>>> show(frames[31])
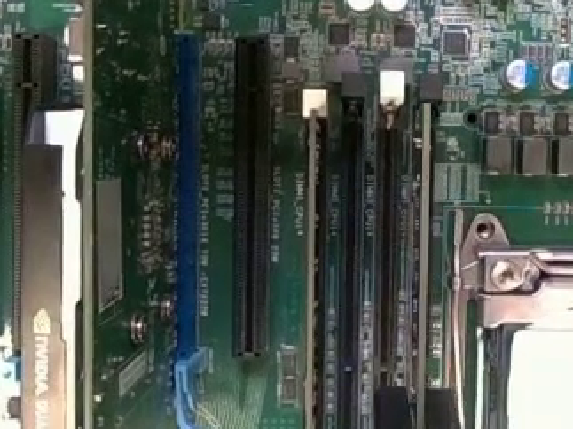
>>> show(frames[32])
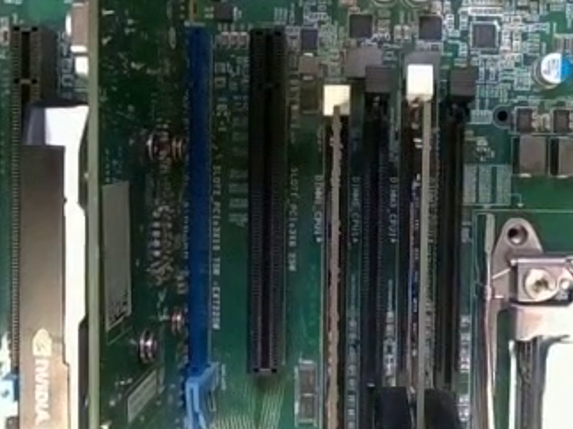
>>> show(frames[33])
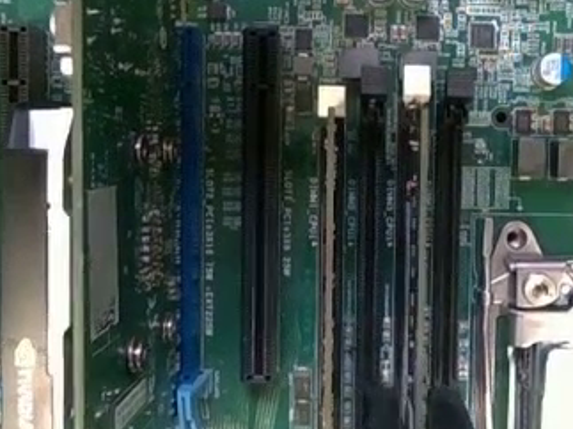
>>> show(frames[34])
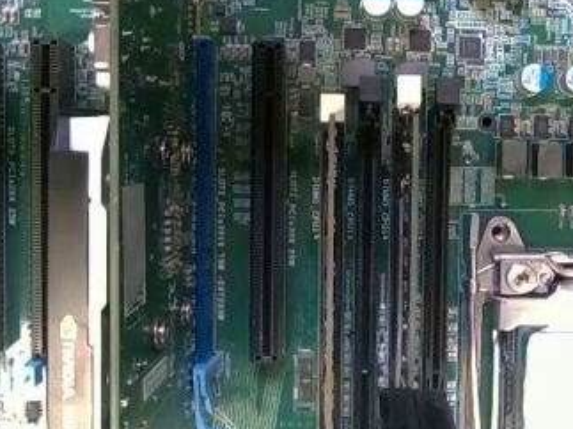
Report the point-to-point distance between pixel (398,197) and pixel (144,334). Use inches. 3.2
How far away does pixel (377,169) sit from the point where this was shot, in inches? 7.8
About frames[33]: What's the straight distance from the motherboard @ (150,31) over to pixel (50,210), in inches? 2.0
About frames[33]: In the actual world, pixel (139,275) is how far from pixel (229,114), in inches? 2.2
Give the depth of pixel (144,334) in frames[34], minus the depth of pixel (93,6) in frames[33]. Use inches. 1.4
